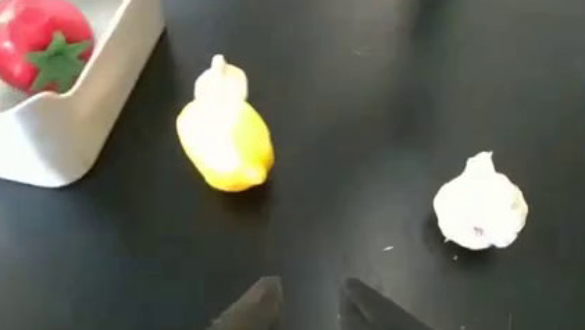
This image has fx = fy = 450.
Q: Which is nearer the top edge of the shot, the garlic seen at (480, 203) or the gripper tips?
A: the garlic seen at (480, 203)
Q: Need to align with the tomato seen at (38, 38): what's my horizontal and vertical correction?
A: left by 0.160 m, up by 0.069 m
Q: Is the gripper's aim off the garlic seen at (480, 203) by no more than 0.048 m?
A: no
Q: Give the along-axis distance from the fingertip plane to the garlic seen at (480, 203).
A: about 0.129 m
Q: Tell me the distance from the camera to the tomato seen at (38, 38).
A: about 0.282 m
